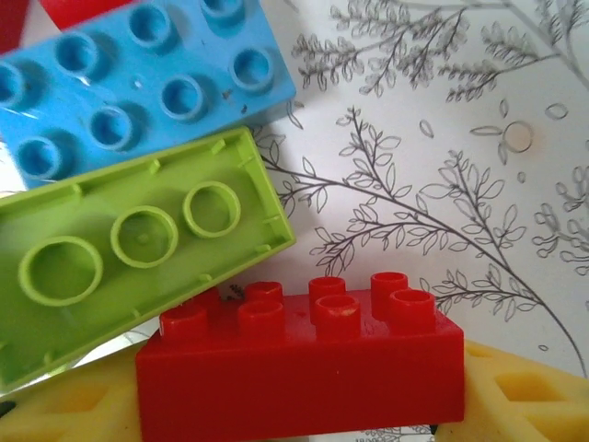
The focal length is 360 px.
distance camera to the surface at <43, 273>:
3 inches
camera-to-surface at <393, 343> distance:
3 inches
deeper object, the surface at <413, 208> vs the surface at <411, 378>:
the surface at <413, 208>
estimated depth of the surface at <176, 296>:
3 inches
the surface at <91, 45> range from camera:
3 inches
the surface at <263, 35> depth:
3 inches
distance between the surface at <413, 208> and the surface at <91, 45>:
3 inches
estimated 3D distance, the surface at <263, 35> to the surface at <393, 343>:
3 inches
